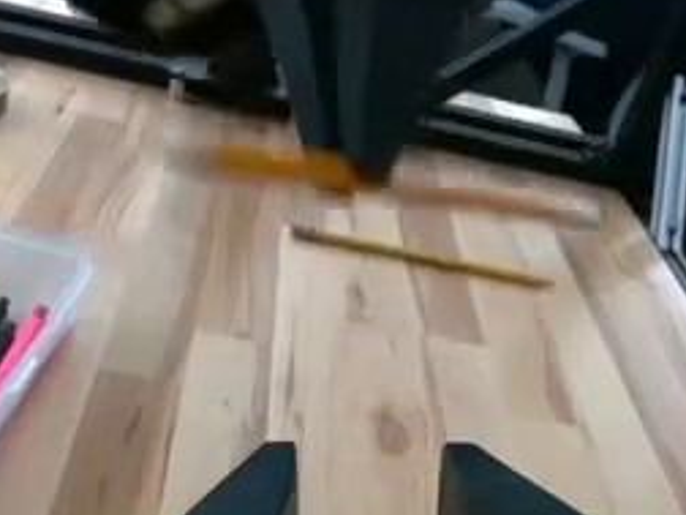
the depth at the point at [627, 445]? Roughly is fine. Answer in a sentence.
Answer:
From where the picture was taken, the point at [627, 445] is about 49 centimeters away.
Say which is nearer to the lens: the point at [352, 260] or the point at [39, 331]. Answer in a sentence.
Answer:
The point at [352, 260] and the point at [39, 331] differ in depth, and the closer of them is the point at [39, 331].
What's the z-distance of the point at [311, 47] from the camera? Roughly is fine. Answer in a sentence.
Answer:
The estimated depth of the point at [311, 47] from the camera is 22 centimeters.
is the point at [665, 151] further away than 100 centimeters from cam
Answer:
no
Depth to the point at [273, 366], please. Roughly is fine. Answer in a sentence.
Answer:
Relative to the camera, the point at [273, 366] sits at a depth of 47 centimeters.
Length of the straight line joining the point at [439, 322] and the point at [352, 260]? Roughly is fine. Answer in a sentence.
Answer:
The actual distance between the point at [439, 322] and the point at [352, 260] is close to 8 centimeters.
